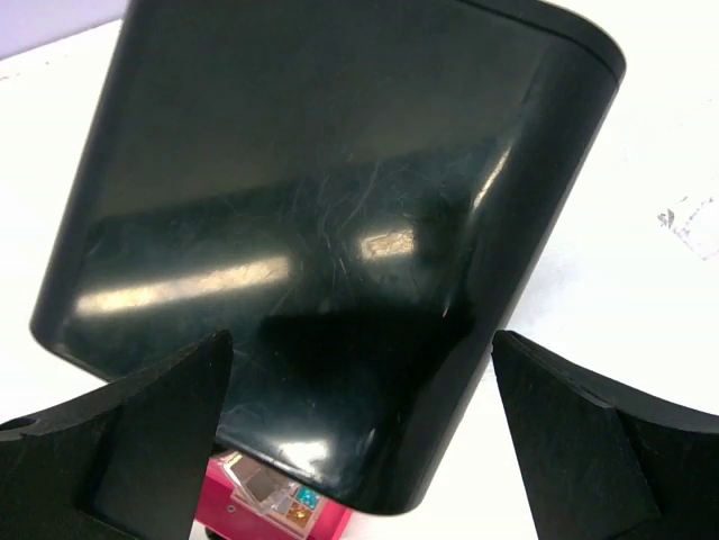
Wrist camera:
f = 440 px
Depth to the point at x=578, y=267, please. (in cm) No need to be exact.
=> Looking through the camera, the point at x=578, y=267 is about 32 cm away.
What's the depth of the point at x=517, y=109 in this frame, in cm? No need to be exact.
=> The point at x=517, y=109 is at a depth of 15 cm.
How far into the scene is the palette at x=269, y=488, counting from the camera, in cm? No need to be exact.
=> The depth of the palette at x=269, y=488 is 33 cm.
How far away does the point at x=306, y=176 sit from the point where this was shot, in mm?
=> From where the picture was taken, the point at x=306, y=176 is about 158 mm away.
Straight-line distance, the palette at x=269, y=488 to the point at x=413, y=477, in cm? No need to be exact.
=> Measured in 3D, the distance from the palette at x=269, y=488 to the point at x=413, y=477 is 20 cm.
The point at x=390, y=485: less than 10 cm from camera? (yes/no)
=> no
